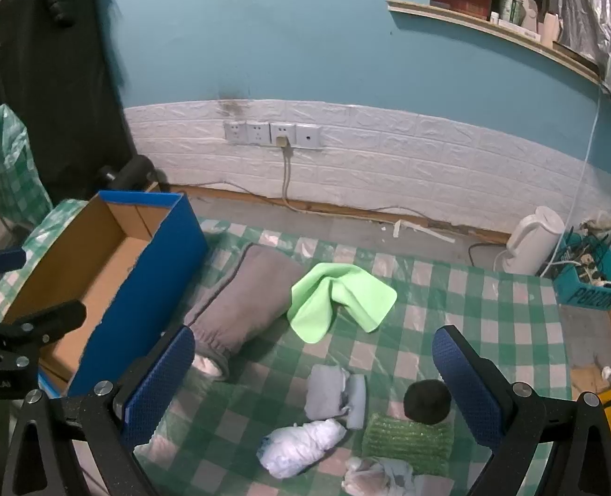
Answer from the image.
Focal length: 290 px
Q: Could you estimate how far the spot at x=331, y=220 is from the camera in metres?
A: 1.029 meters
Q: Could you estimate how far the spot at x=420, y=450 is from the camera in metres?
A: 0.241 meters
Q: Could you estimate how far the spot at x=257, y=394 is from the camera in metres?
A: 0.307 meters
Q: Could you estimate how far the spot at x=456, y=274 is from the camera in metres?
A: 0.394 meters
